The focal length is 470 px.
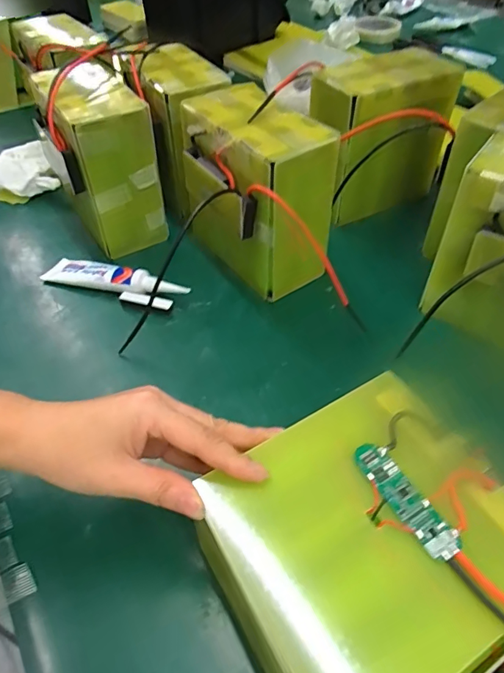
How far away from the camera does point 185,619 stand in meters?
0.274

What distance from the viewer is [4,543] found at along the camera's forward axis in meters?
0.300

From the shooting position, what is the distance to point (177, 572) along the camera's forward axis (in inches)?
11.55

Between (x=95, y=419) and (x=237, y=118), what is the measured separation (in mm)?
284

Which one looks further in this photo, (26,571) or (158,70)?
(158,70)

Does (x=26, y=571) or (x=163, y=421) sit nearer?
(x=163, y=421)

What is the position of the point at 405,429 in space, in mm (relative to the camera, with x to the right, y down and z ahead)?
(87, 53, 268)

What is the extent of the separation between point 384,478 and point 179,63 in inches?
17.71

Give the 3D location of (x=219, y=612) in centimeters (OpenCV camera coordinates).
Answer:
(-1.9, 16.1, 27.6)

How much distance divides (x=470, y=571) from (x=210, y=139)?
0.367 meters

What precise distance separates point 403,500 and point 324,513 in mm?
41

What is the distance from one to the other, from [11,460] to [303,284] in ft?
1.020

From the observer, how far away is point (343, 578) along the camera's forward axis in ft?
0.757

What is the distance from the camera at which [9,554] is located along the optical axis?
295 mm

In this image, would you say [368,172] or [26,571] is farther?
[368,172]

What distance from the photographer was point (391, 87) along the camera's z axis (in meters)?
0.454

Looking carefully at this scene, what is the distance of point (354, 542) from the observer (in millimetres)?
236

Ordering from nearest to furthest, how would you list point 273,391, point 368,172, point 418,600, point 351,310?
point 418,600, point 273,391, point 351,310, point 368,172

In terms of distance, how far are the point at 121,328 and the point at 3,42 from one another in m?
0.459

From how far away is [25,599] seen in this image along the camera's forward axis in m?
0.280

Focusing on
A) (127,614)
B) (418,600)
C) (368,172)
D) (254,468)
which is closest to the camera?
(418,600)

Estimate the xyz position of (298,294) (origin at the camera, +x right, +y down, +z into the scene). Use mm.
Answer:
(47, -43, 473)

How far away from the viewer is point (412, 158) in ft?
1.720
